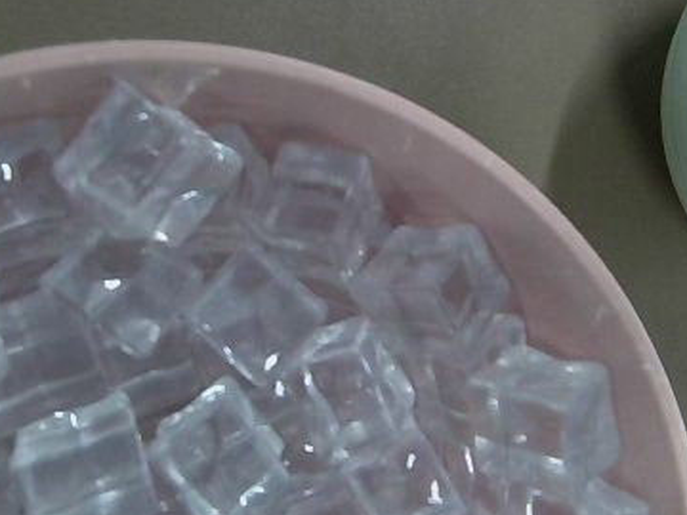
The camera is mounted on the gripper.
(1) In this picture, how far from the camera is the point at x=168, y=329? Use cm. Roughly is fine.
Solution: 18 centimetres
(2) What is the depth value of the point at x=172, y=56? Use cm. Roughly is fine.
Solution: 16 centimetres
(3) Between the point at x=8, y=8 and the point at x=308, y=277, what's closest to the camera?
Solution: The point at x=308, y=277
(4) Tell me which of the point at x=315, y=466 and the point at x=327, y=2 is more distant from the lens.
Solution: The point at x=327, y=2
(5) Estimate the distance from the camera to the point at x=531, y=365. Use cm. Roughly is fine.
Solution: 19 centimetres
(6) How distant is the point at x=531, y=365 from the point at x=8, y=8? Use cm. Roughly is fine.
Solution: 16 centimetres
